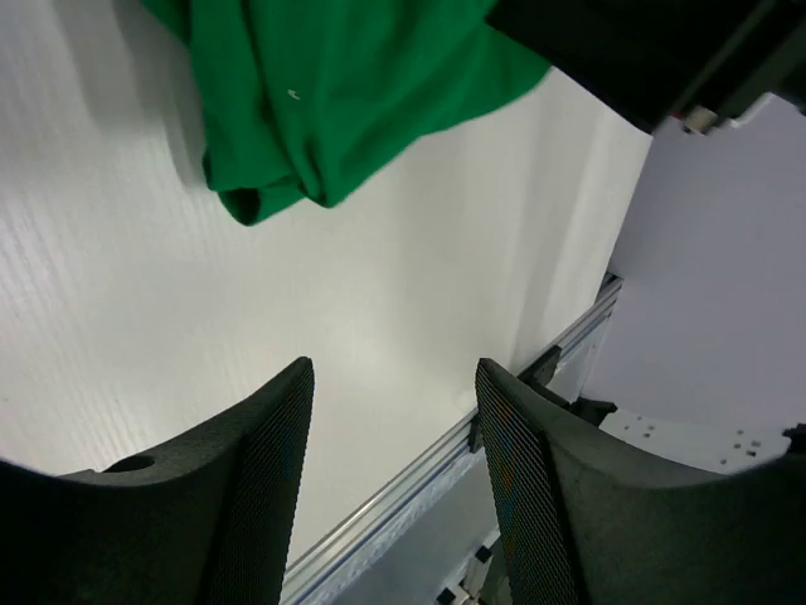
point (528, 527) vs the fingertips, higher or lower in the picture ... lower
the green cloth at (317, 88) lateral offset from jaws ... left by 25 millimetres
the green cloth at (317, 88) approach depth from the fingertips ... 80 millimetres
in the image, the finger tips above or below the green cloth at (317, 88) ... below
